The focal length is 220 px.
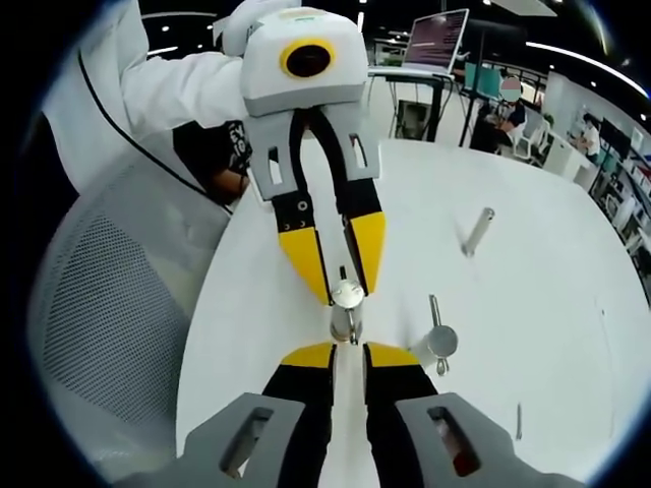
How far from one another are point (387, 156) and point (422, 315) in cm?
31.4

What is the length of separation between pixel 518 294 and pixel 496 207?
0.165 meters

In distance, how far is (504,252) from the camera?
0.720 ft

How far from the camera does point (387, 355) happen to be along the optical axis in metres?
0.092

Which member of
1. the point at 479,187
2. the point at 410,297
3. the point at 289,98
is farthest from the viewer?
the point at 479,187

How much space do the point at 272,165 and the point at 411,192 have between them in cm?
23.4

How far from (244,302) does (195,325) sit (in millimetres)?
60

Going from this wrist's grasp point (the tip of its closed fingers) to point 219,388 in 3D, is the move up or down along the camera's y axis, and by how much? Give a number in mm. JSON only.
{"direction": "down", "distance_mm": 55}

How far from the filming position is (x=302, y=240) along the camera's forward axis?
11.5 centimetres

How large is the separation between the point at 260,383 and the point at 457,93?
7.166 feet

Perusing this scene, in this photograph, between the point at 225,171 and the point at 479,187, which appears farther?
the point at 225,171

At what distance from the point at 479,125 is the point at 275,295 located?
2.296 m

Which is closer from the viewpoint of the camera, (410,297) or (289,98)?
(289,98)

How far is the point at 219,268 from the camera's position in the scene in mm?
216

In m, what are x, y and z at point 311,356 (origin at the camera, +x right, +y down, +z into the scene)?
(-0.013, 0.052, 0.096)

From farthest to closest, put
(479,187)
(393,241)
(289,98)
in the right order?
(479,187) > (393,241) > (289,98)

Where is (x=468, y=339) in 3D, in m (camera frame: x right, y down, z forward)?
(0.117, 0.081, 0.157)

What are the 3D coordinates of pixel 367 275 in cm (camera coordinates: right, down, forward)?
(1.7, 1.5, 12.3)

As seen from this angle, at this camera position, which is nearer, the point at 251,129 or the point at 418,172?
the point at 251,129

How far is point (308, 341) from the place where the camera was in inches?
6.52

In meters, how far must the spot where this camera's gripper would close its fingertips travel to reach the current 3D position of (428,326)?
0.087

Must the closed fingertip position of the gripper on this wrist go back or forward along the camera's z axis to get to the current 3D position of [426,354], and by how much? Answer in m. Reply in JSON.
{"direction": "back", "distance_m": 0.022}

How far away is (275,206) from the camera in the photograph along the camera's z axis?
11.6 cm

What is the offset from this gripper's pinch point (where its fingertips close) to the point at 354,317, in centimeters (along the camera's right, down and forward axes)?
(0.6, -1.9, 0.6)

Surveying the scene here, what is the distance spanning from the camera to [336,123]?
122mm

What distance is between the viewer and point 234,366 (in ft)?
0.485

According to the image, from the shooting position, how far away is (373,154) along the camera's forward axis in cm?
12.5
